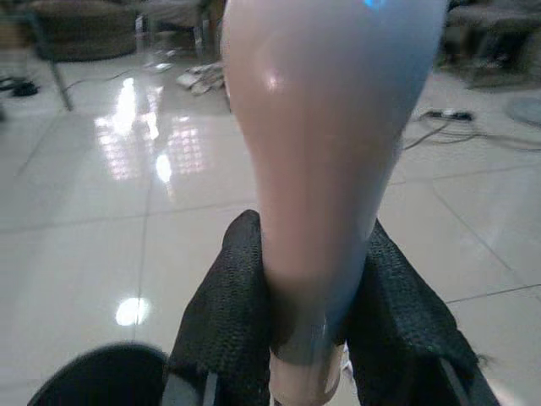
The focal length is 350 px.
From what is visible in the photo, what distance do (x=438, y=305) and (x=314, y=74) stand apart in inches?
1.90

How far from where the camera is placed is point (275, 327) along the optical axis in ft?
0.241

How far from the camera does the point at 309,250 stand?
0.190 ft

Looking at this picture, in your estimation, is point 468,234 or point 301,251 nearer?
point 301,251

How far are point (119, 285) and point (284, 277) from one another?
37.16 inches

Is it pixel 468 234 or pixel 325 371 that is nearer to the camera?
pixel 325 371

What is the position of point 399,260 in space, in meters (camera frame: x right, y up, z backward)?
(0.028, -0.012, -0.076)

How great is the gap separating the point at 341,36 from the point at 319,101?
1.1 centimetres

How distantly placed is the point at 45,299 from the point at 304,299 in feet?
3.290

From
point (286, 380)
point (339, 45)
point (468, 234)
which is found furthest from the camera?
point (468, 234)

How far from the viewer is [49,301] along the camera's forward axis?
85.4 centimetres

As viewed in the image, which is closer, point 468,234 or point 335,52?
point 335,52

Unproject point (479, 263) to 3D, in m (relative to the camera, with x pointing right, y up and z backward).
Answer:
(0.588, -0.168, -0.983)

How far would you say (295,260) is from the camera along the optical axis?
0.060 metres

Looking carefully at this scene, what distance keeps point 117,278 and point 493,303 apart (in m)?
0.976

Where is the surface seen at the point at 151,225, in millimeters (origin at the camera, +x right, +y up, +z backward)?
(-377, -64, -1065)

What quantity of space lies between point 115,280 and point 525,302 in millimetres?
1067

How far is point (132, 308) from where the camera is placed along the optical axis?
2.779 ft

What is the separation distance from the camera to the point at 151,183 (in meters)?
1.235

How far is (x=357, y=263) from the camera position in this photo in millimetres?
61

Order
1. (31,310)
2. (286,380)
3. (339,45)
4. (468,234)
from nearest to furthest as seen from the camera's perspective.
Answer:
(339,45), (286,380), (31,310), (468,234)

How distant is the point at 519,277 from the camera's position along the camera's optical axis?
95.3cm

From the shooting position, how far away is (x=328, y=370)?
0.087 m
